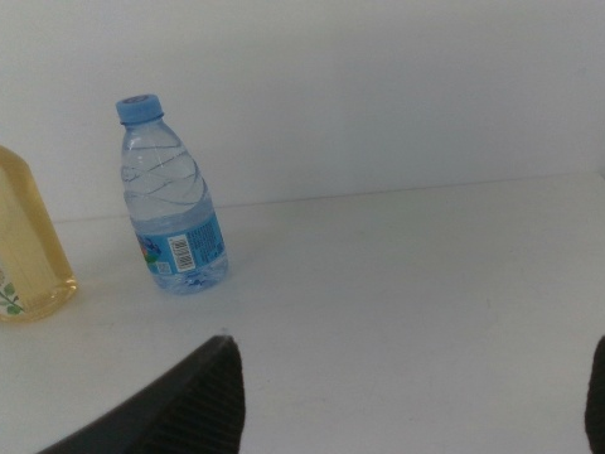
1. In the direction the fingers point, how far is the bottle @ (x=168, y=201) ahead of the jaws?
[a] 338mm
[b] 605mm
[a]
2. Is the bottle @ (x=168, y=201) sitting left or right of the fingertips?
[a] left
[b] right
[a]
